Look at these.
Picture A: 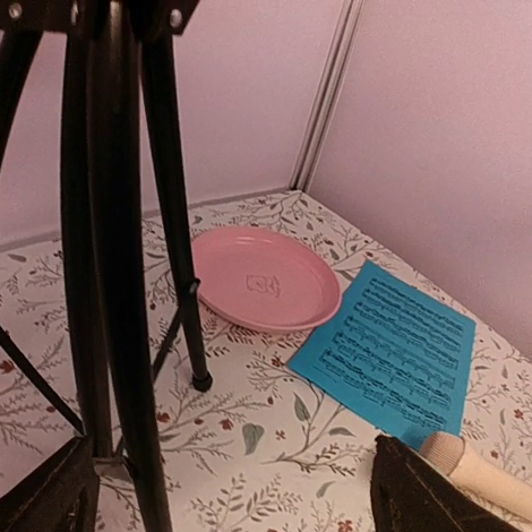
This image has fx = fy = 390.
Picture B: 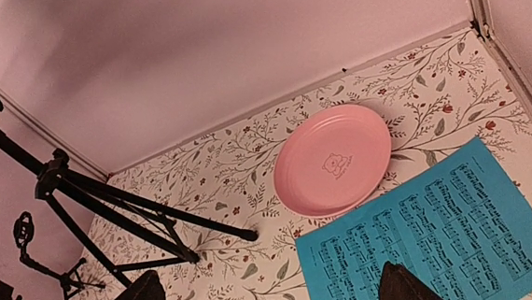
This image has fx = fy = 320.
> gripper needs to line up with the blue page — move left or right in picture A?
right
